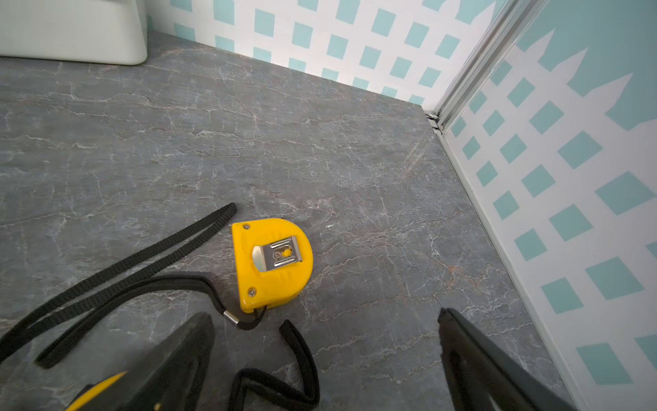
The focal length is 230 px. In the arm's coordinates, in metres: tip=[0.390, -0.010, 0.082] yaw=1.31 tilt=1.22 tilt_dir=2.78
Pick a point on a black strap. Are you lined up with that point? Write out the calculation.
Black strap: at (92, 301)
Going straight down, the gripper lands at: (296, 362)
Error right in the picture ~ -0.125 m
Error up in the picture ~ 0.022 m
Picture right, in the arm's axes = (cos(yaw), sin(yaw)) = (cos(1.31), sin(1.31)) = (0.258, 0.966)
Picture up, in the arm's axes = (-sin(yaw), cos(yaw)) = (-0.966, 0.258)
Move = error right * picture right + error up * picture up = -0.125 * (0.258, 0.966) + 0.022 * (-0.966, 0.258) = (-0.054, -0.115) m
New position = tip + move = (0.390, -0.010) + (-0.054, -0.115) = (0.336, -0.125) m
Length of the move = sqrt((-0.054)**2 + (-0.115)**2) = 0.127 m
Lined up (within 0.02 m)? 0.127 >= 0.02, so no
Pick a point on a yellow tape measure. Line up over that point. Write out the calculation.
Yellow tape measure: at (270, 243)
Going straight down, the gripper lands at: (296, 362)
Error right in the picture ~ -0.029 m
Error up in the picture ~ 0.062 m
Picture right, in the arm's axes = (cos(yaw), sin(yaw)) = (cos(1.31), sin(1.31)) = (0.258, 0.966)
Picture up, in the arm's axes = (-sin(yaw), cos(yaw)) = (-0.966, 0.258)
Move = error right * picture right + error up * picture up = -0.029 * (0.258, 0.966) + 0.062 * (-0.966, 0.258) = (-0.067, -0.012) m
New position = tip + move = (0.390, -0.010) + (-0.067, -0.012) = (0.323, -0.022) m
Length of the move = sqrt((-0.067)**2 + (-0.012)**2) = 0.068 m
Lined up before moving (within 0.02 m)? 0.068 >= 0.02, so no
